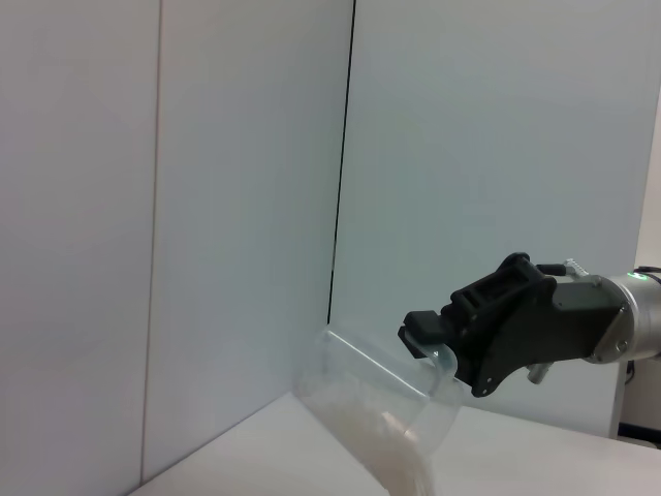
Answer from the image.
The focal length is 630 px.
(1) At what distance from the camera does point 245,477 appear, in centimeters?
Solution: The camera is 64.1 centimeters from point 245,477.
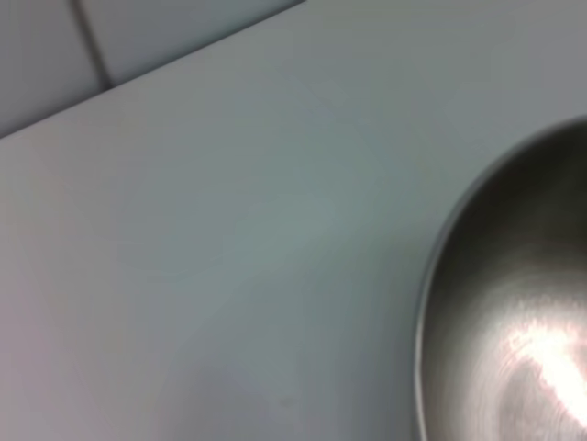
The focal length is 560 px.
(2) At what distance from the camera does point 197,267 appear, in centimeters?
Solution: The camera is 28.6 centimeters from point 197,267.
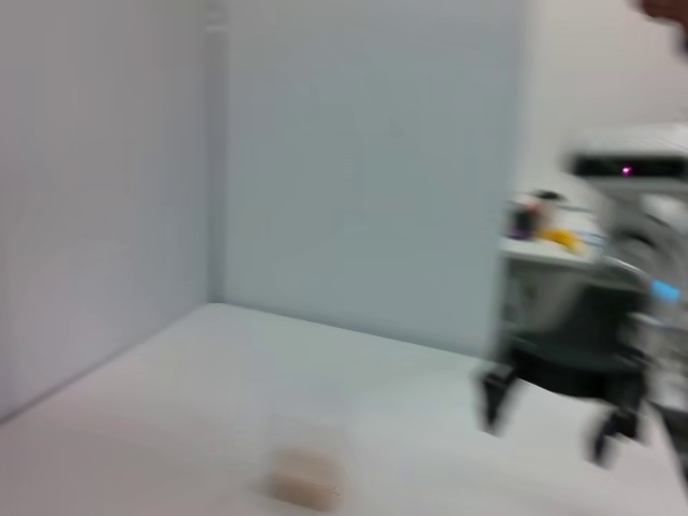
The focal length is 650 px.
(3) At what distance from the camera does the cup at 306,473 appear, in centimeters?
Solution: The camera is 51.7 centimeters from the cup at 306,473.
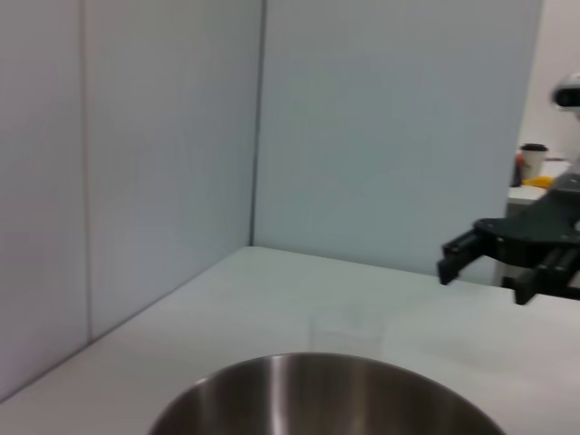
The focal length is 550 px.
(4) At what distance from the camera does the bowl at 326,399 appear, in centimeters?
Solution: The camera is 40.7 centimeters from the bowl at 326,399.
